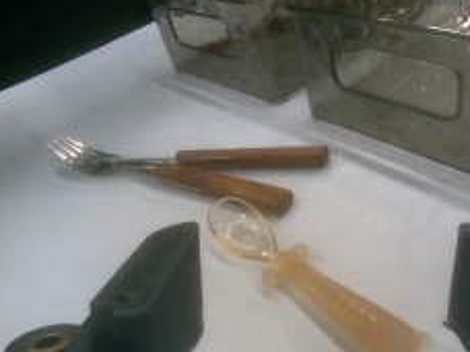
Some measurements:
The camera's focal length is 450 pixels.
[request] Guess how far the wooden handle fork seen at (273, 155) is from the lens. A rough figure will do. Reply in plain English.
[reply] 27 cm from the camera.
